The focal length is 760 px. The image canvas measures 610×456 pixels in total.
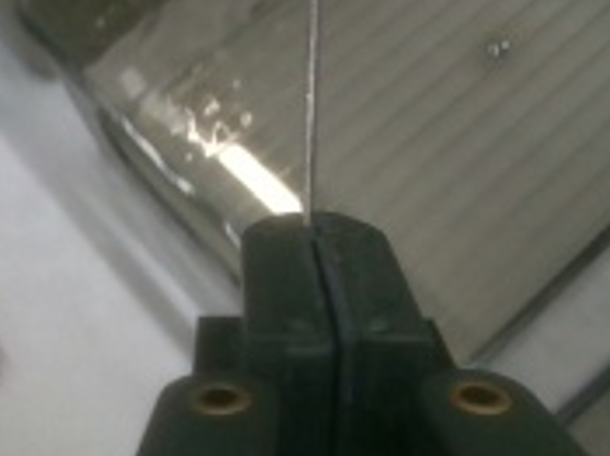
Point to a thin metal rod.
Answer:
[315, 12]

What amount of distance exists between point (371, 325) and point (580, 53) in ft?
0.747

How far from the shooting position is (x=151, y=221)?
25.5 cm

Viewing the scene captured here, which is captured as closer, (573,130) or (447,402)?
(447,402)

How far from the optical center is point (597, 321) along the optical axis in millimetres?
234

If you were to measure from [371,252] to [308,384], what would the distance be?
0.87 inches

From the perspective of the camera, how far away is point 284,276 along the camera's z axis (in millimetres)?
88

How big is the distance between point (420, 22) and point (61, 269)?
156mm

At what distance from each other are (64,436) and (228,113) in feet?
0.402

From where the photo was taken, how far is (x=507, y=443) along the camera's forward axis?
6.6 cm

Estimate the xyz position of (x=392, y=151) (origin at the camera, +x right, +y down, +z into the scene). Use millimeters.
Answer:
(29, -26, 261)

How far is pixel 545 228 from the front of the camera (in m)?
0.249

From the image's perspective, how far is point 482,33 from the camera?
0.280 m

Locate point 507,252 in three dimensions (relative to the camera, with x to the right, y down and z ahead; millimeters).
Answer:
(63, 8, 246)

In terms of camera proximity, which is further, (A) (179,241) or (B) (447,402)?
(A) (179,241)

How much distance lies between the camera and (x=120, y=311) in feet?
0.797

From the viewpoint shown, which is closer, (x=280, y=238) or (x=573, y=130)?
(x=280, y=238)

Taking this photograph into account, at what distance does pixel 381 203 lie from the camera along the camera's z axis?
25.3 cm
